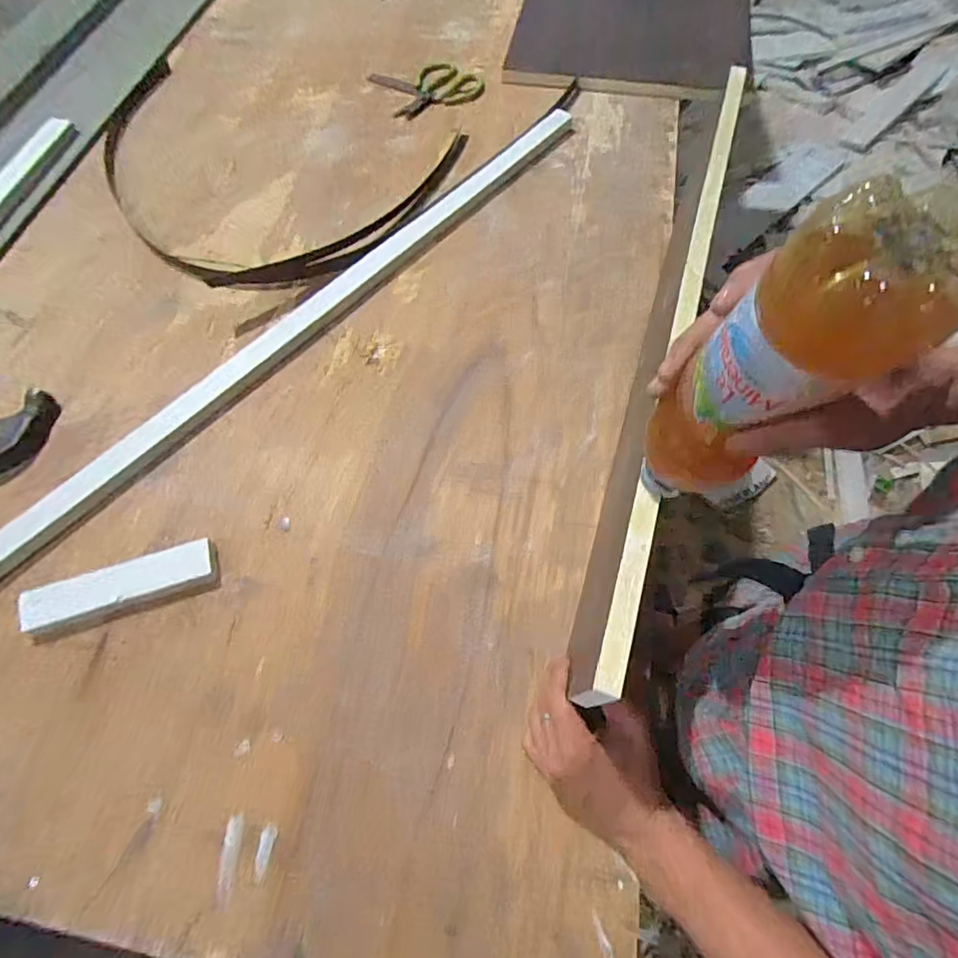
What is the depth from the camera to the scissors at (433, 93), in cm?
91.9
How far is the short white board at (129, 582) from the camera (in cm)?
52.2
